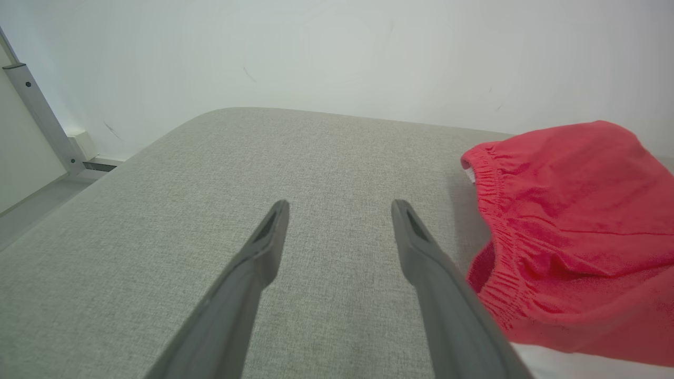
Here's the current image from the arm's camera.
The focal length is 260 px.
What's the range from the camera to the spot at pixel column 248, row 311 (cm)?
Estimated at 7.3 cm.
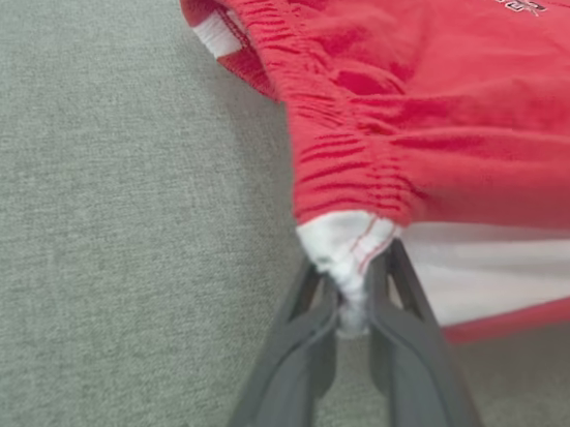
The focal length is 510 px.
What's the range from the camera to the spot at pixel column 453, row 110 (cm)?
Estimated at 19.1 cm.
